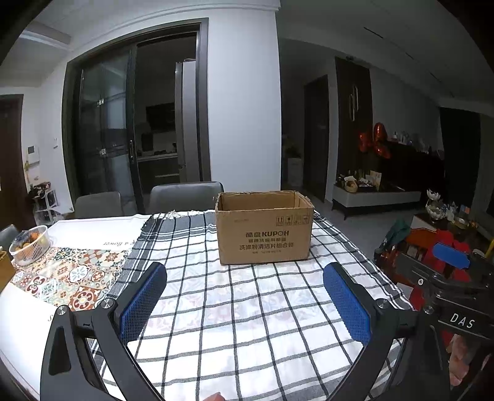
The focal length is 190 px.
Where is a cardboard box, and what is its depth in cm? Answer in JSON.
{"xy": [261, 227], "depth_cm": 43.7}
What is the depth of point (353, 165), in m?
2.40
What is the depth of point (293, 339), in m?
0.27
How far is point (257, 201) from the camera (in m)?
0.56
